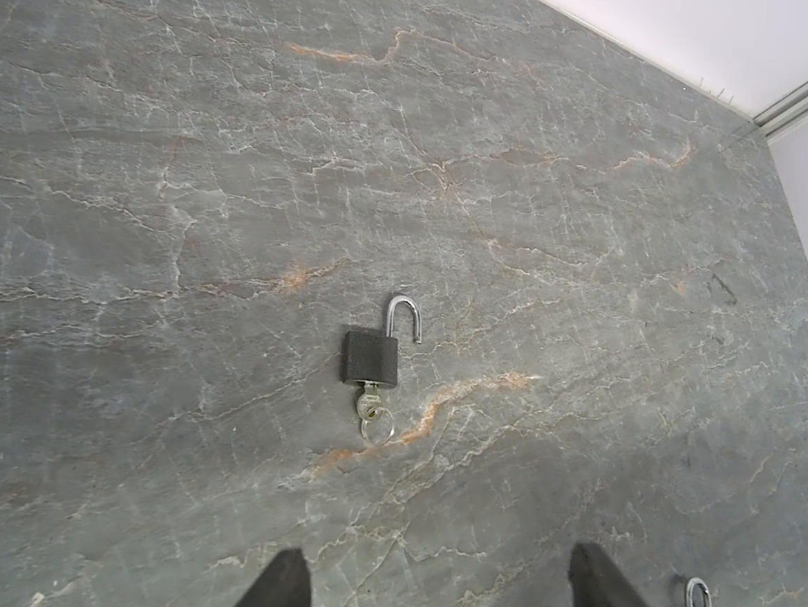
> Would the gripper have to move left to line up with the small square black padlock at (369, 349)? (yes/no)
Yes
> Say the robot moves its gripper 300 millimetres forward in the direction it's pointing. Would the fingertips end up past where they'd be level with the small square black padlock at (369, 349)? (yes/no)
Yes
